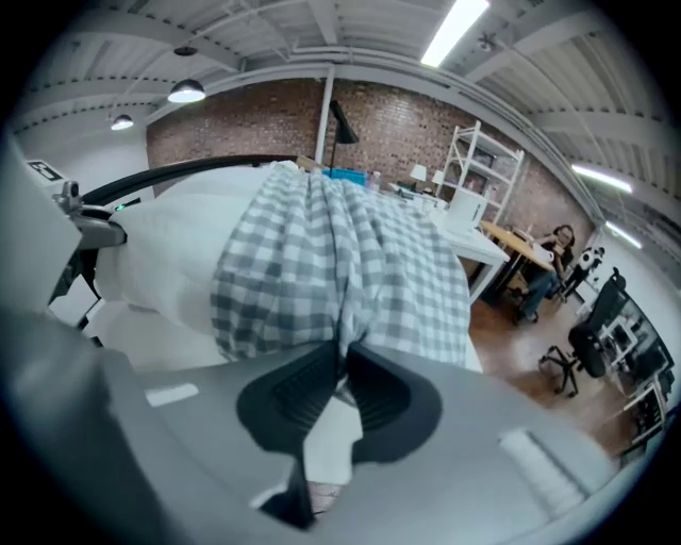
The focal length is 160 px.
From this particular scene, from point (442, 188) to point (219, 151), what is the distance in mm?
4515

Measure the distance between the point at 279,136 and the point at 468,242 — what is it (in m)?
3.27

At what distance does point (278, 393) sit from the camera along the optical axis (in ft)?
0.21

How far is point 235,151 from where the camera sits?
2494mm

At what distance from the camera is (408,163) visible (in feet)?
7.65

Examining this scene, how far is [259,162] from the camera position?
4.049ft

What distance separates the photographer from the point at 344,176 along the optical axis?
96.2 centimetres

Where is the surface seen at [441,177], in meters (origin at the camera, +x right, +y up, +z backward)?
(1.384, 1.243, -1.884)

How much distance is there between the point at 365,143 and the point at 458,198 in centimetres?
229.5

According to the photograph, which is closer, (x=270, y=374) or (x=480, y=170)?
(x=270, y=374)

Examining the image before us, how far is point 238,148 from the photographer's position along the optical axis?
2458 millimetres

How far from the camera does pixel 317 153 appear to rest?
2327 millimetres

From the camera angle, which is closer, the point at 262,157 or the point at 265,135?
the point at 262,157

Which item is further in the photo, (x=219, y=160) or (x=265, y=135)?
(x=265, y=135)

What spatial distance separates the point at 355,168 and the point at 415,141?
1.11 metres

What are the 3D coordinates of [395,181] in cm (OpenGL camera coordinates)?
(91.5, 146.2, -253.3)

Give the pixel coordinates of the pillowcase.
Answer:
(341, 267)

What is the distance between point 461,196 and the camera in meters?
0.68
